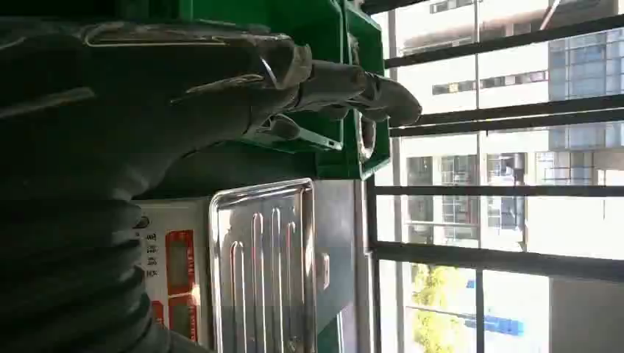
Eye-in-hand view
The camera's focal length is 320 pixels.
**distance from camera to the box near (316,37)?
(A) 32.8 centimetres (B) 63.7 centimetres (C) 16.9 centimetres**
(B) 63.7 centimetres

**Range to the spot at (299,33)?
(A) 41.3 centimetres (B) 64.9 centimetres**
(B) 64.9 centimetres

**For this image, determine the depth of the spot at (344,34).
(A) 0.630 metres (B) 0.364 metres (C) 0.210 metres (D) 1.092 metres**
(A) 0.630 metres

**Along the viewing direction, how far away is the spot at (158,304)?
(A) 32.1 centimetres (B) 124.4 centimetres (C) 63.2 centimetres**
(A) 32.1 centimetres

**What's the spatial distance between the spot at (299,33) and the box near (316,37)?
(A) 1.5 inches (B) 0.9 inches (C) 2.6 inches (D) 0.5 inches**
(A) 1.5 inches

